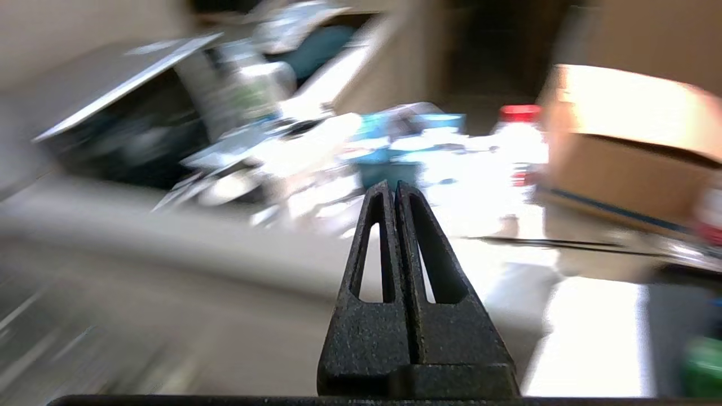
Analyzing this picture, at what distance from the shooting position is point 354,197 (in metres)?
0.773

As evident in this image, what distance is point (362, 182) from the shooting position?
76.2 cm

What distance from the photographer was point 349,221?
718mm

